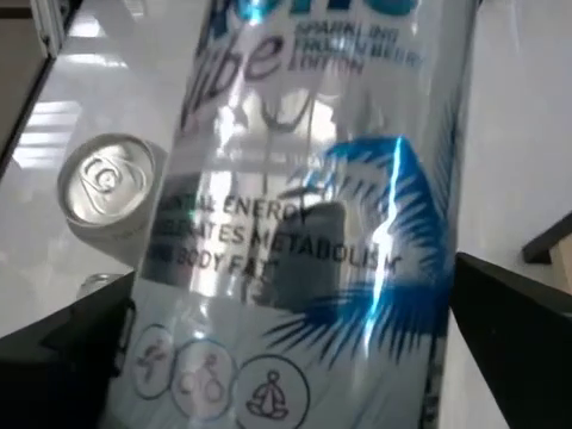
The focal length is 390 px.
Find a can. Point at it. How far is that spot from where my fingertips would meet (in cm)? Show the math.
Where the fingertips would meet: at (314, 281), depth ≈ 10.9 cm
Can: at (291, 292), depth ≈ 6.4 cm
Ahead = object depth − fingertip depth = 6.4 − 10.9 = -4.5 cm
Right of the fingertips ≈ -0.8 cm
Down from the fingertips ≈ -0.6 cm
Straight-line distance = √(ahead² + right² + down²) = √((-4.5)² + (-0.8)² + (-0.6)²) = 4.6 cm
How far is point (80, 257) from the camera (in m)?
0.322
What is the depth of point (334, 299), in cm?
6.3
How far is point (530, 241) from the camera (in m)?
0.259
